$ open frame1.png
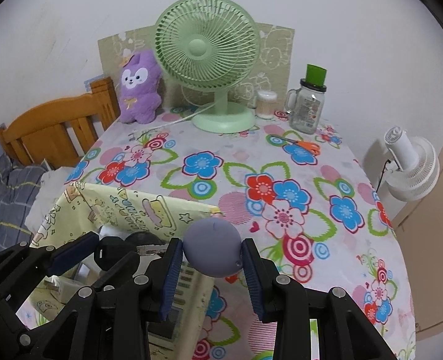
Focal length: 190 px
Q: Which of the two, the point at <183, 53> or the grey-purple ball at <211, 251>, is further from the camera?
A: the point at <183, 53>
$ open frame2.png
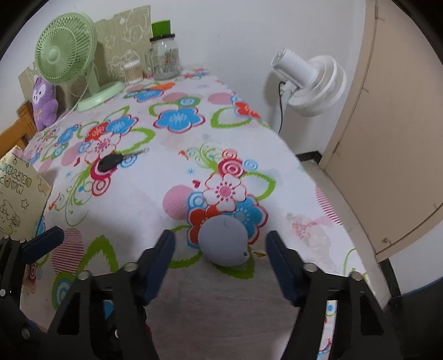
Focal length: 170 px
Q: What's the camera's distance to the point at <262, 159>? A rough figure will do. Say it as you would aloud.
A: seven inches
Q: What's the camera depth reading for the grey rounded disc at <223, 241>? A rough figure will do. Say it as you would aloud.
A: five inches
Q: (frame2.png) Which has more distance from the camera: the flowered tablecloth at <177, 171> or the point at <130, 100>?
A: the point at <130, 100>
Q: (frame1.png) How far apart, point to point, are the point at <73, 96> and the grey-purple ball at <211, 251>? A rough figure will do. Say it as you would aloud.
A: thirty inches
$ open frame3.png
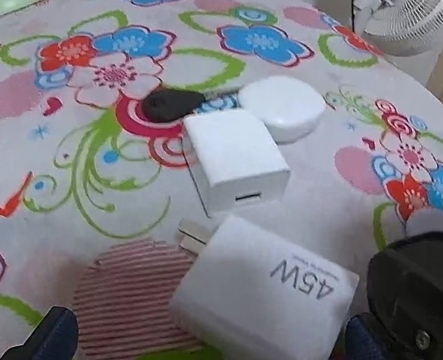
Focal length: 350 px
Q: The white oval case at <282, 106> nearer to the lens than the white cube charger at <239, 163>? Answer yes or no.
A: no
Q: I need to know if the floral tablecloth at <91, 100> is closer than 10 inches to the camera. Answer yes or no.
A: yes
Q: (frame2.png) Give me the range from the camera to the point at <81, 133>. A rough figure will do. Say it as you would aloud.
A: ten inches
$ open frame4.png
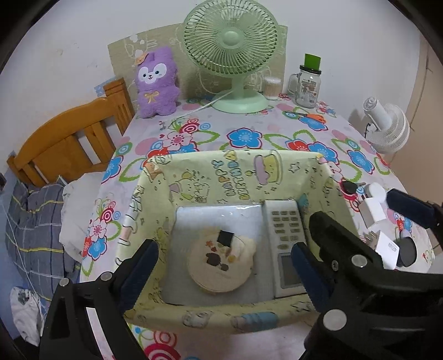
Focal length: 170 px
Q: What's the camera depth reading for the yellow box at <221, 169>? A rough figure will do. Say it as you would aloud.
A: seven inches
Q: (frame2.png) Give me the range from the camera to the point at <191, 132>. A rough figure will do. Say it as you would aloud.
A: nine inches
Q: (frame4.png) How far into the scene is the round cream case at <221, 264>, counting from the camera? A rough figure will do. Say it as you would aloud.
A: seven inches
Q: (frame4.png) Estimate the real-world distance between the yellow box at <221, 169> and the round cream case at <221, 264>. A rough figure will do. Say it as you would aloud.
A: four inches
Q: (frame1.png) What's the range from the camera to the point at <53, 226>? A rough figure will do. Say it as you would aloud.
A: six inches
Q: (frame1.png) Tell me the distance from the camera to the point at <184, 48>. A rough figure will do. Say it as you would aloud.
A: eleven inches
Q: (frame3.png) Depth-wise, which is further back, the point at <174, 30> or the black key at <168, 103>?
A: the point at <174, 30>
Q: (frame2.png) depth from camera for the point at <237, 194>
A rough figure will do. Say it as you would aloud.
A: six inches
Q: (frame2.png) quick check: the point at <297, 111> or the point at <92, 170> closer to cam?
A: the point at <92, 170>
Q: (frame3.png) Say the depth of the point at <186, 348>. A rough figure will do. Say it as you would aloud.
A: five inches
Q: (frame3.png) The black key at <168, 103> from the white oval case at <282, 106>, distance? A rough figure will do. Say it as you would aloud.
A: three inches
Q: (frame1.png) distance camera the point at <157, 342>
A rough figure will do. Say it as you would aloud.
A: five inches
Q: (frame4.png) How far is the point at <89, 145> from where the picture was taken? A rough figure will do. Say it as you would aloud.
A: twenty-one inches
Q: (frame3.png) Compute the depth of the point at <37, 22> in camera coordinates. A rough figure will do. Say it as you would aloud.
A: twelve inches
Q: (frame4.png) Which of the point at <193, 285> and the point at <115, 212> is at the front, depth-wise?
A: the point at <193, 285>
